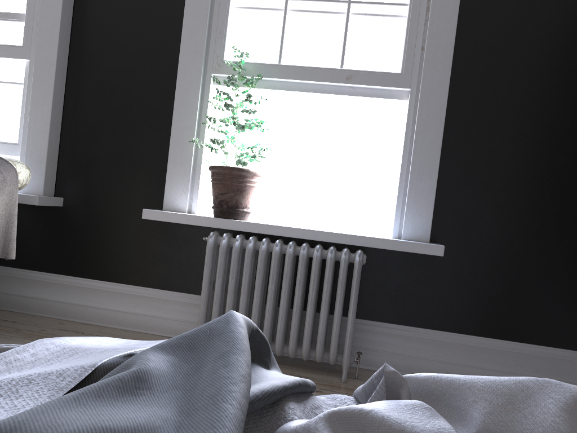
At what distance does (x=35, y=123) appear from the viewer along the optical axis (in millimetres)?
3671

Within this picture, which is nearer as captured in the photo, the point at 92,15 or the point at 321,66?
the point at 321,66

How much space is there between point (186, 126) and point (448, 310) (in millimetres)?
2198

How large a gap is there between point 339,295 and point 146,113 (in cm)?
194

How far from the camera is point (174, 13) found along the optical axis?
364cm

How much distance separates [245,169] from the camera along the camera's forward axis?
325 cm

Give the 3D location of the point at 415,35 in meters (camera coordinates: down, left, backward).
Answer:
(-1.25, -0.83, -3.27)

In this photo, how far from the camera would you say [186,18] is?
3480mm

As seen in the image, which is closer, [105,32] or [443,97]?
[443,97]

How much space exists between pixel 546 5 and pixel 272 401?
3435 millimetres

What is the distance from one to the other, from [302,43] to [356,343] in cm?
209

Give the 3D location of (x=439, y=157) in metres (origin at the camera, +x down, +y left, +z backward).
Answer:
(-0.45, -0.98, -3.23)

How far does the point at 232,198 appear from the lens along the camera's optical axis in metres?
3.28

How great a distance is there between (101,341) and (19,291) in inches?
128

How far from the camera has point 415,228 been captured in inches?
128

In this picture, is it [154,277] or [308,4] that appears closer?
[308,4]

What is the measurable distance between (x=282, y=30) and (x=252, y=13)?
251 mm

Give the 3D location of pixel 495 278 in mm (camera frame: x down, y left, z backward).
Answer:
(347, -1372, -3320)

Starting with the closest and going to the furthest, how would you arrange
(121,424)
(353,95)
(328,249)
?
(121,424) < (328,249) < (353,95)

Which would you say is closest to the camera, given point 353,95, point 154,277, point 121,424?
point 121,424

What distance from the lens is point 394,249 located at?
313cm

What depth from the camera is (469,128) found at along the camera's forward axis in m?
3.33

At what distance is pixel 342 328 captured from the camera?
11.4 ft
